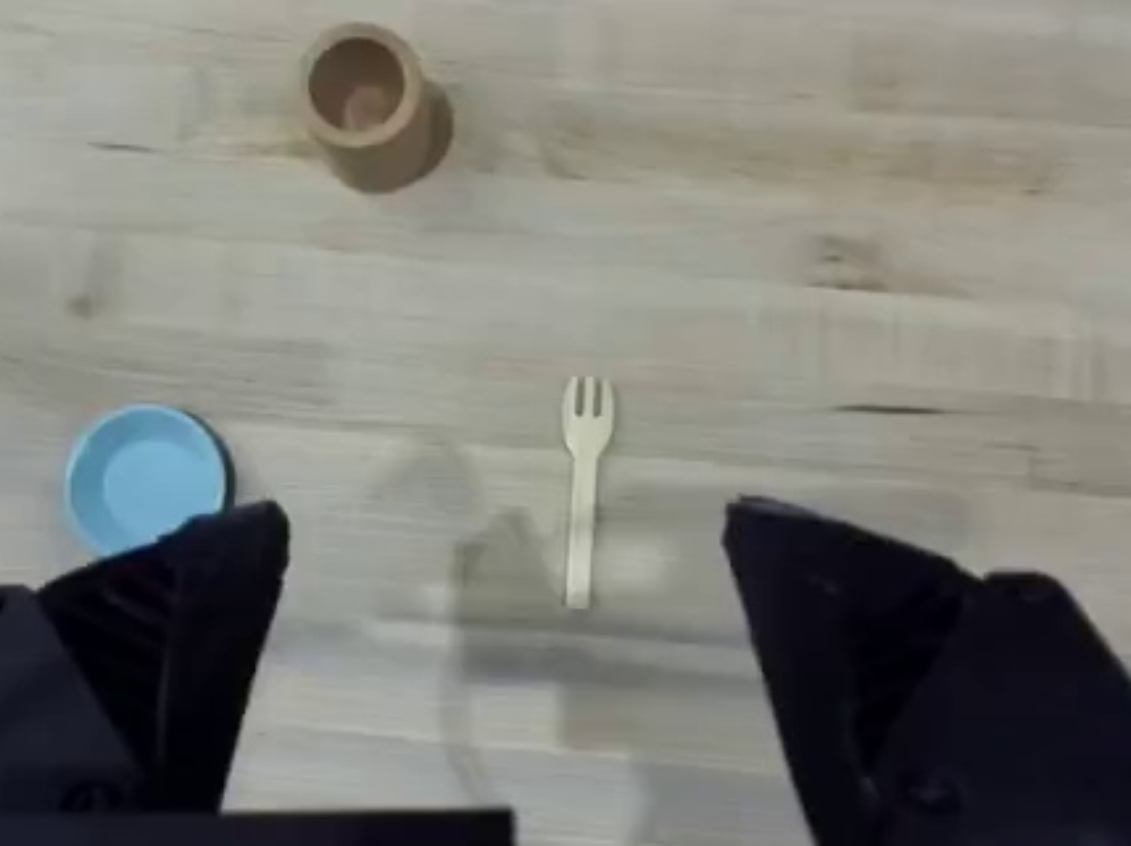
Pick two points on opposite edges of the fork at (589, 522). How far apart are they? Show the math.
True span ~ 11.2 cm
Edges: (589, 378), (589, 607)
Apparent span = 607 - 378 = 229 px
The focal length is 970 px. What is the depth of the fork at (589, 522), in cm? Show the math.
Distance = focal length * true span / apparent span = 970 * 11.2 / 229 = 47.4 cm
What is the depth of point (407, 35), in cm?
49.4
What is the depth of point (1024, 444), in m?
0.468
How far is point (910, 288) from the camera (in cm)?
47.5
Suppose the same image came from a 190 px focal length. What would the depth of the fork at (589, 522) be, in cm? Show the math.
Distance = focal length * true span / apparent span = 190 * 11.2 / 229 = 9.3 cm
